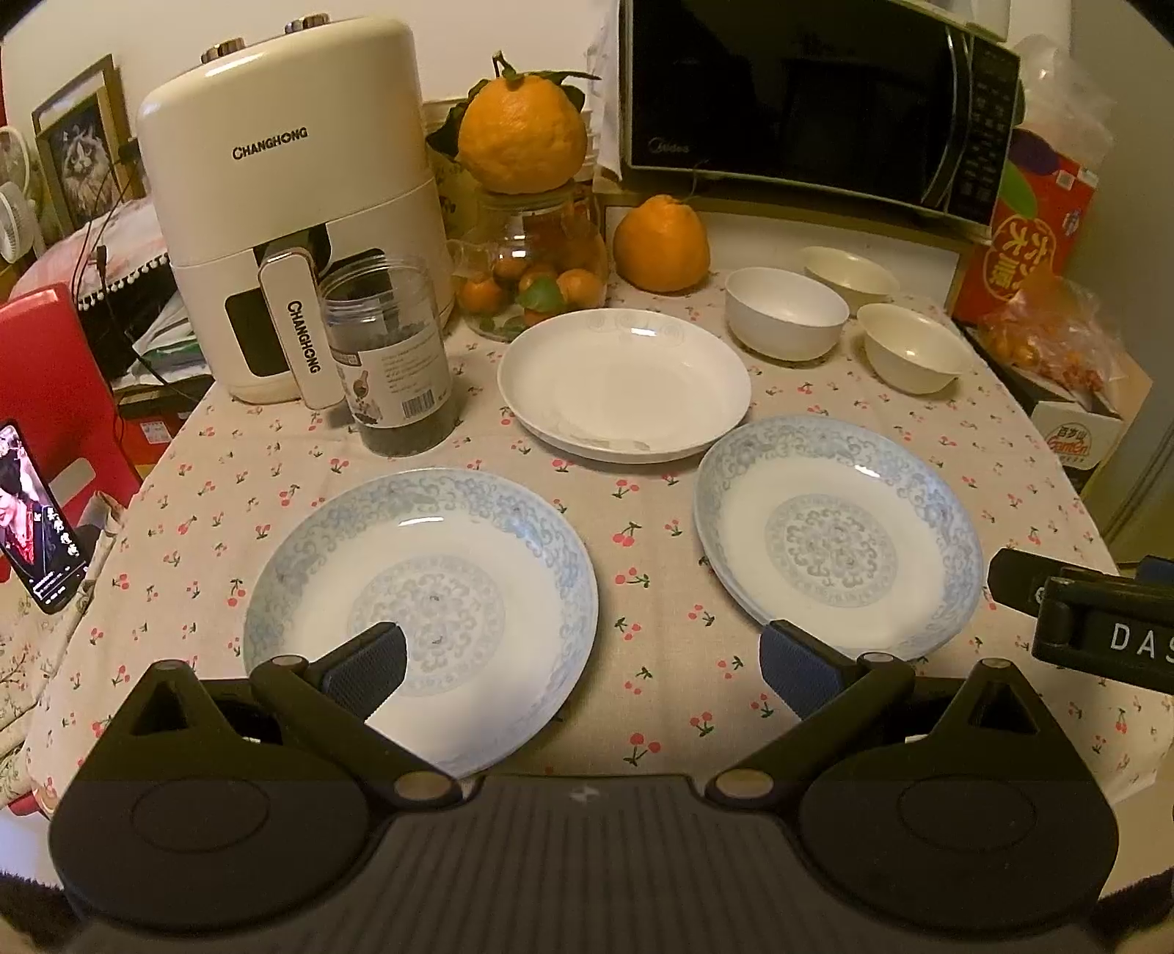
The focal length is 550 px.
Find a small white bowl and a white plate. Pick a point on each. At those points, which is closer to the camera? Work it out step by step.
Small white bowl: pixel (784, 299), depth ≈ 45.0 cm
White plate: pixel (617, 385), depth ≈ 38.7 cm
Compare the depths: 38.7 < 45.0
Answer: white plate
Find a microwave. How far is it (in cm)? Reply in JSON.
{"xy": [886, 100], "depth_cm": 36.5}
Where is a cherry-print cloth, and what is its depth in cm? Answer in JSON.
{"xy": [670, 693], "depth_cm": 23.1}
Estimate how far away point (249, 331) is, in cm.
33.3
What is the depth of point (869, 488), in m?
0.311
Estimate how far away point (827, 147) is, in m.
0.419
